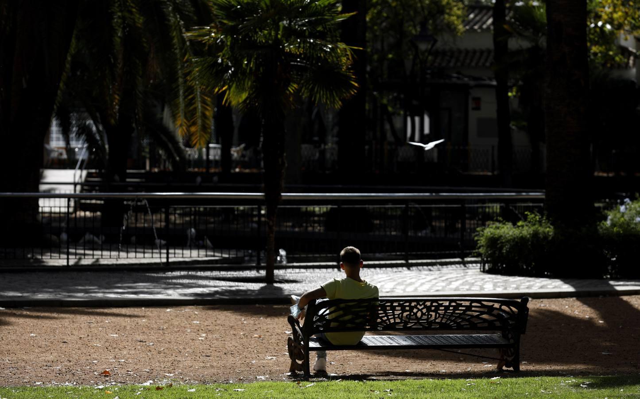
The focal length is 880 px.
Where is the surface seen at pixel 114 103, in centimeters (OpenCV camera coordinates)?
(-411, -191, 1770)

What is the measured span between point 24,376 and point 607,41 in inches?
951

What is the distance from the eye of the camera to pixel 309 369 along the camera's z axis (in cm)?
759

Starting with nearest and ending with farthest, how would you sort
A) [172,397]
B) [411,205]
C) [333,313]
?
[172,397], [333,313], [411,205]

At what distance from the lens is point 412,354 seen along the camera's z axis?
874cm

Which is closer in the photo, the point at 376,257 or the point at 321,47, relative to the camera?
the point at 321,47

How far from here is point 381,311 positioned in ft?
24.5

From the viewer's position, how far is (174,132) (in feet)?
89.6

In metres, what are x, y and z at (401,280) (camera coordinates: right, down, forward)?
(1.27, 1.26, 13.84)

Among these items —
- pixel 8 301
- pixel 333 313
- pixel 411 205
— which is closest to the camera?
pixel 333 313

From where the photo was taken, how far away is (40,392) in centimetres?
628

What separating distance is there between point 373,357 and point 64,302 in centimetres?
455

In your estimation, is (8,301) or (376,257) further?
(376,257)

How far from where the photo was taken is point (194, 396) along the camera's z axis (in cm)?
609

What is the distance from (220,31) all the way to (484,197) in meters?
6.18

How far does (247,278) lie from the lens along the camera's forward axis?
14.2 meters

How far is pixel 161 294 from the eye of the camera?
12.0 meters

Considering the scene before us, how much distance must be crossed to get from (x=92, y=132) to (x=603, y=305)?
17.7m

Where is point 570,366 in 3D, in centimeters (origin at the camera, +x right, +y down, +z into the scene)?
(224, 150, 791)

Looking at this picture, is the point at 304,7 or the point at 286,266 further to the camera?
the point at 286,266

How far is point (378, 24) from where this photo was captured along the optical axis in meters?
36.9

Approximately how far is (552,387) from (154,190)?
20408mm

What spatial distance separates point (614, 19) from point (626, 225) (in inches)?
443
